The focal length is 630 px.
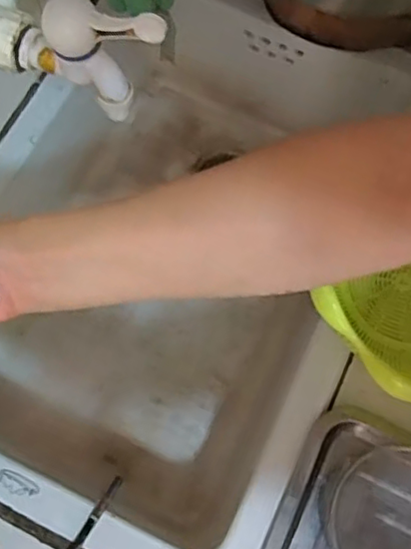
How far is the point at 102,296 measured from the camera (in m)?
0.358

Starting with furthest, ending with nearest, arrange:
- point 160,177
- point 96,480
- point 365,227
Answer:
point 160,177
point 96,480
point 365,227

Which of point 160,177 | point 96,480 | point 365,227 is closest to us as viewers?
point 365,227

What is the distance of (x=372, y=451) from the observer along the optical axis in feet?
1.822

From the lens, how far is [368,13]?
0.610 m

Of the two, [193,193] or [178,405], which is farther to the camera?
[178,405]

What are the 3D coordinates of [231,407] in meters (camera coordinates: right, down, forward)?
(0.029, 0.154, 0.738)

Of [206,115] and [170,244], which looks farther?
[206,115]

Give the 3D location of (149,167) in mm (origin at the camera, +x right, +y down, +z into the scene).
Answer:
(-76, -143, 833)

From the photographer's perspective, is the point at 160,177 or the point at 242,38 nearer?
the point at 242,38

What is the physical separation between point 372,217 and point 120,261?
134 millimetres

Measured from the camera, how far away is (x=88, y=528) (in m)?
0.519

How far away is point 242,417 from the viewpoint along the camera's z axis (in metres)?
0.736

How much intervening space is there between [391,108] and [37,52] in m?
0.472

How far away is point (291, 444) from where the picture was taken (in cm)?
63.1

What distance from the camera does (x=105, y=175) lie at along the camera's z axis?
2.650 feet

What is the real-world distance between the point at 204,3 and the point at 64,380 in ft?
1.521

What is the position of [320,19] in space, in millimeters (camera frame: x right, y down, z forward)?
(115, -257, 639)

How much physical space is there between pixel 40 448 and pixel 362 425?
35.9 cm

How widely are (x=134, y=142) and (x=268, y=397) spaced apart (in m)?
0.376

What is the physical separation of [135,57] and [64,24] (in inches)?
20.64

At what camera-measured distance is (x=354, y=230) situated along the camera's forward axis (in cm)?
31.8

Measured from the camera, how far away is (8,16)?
37.6 cm
